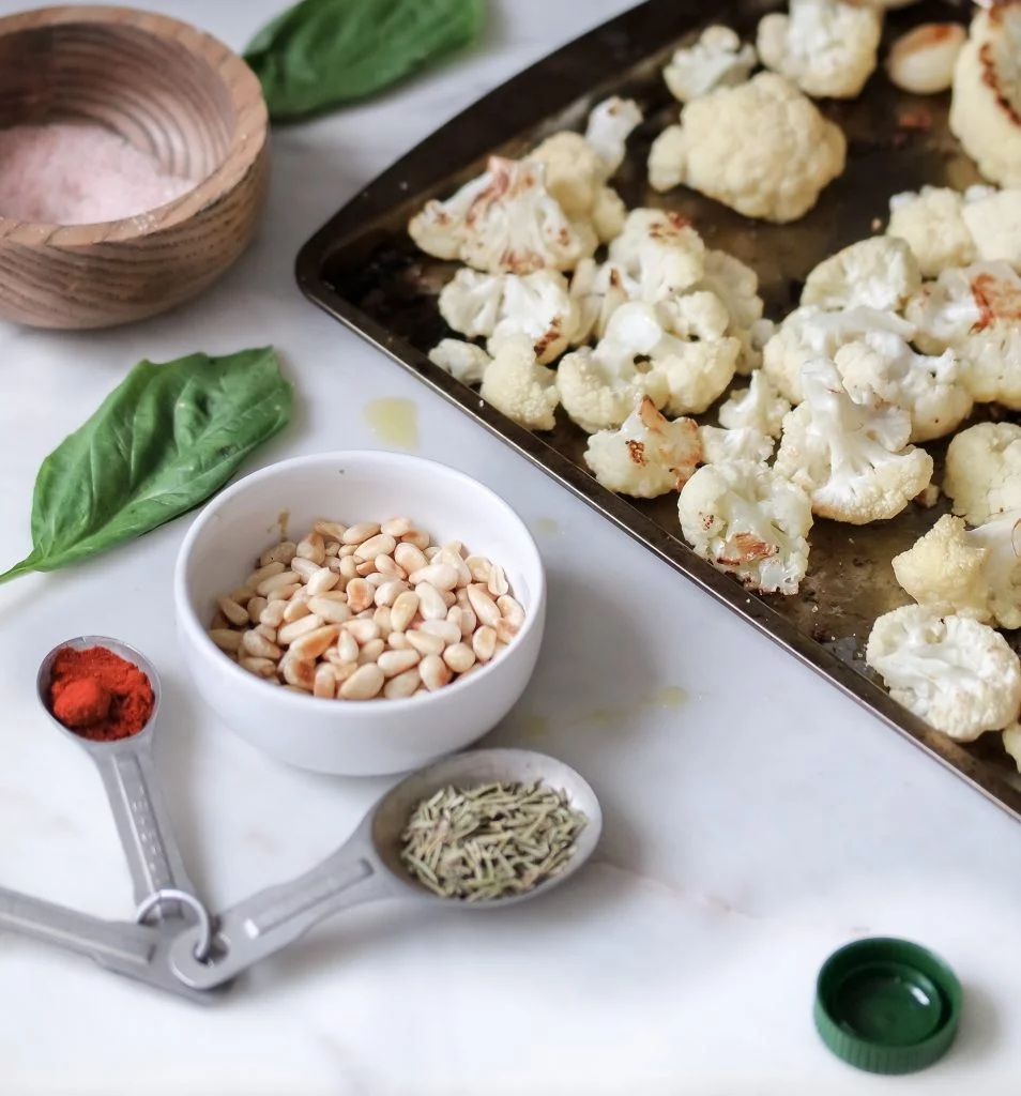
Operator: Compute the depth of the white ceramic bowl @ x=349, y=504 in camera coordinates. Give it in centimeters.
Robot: It's about 51 centimeters away.
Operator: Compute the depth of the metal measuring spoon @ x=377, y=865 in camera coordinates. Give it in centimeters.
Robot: It's about 45 centimeters away.
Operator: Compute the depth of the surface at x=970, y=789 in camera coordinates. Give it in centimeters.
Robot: It's about 48 centimeters away.
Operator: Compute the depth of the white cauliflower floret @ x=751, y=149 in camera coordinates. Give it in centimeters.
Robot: It's about 62 centimeters away.
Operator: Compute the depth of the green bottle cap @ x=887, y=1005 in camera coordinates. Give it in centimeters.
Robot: It's about 44 centimeters away.
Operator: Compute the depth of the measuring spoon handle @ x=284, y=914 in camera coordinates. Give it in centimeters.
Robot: It's about 44 centimeters away.
